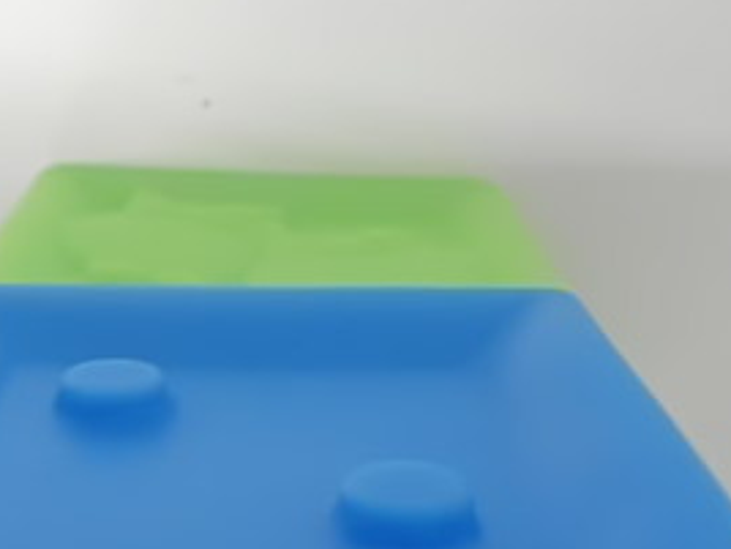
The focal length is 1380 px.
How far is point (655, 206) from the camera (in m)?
0.164
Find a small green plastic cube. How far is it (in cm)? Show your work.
Location: (94, 222)
Edges: (7, 223), (525, 229)
Size in the image = sqrt((525 - 7)^2 + (229 - 223)^2) = 518 px
Physical size ≈ 5.5 cm
Distance from the camera = focal length * physical size / size in the image = 1380 * 5.5 / 518 = 14.7 cm
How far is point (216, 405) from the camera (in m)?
0.093
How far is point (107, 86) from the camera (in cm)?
16.1
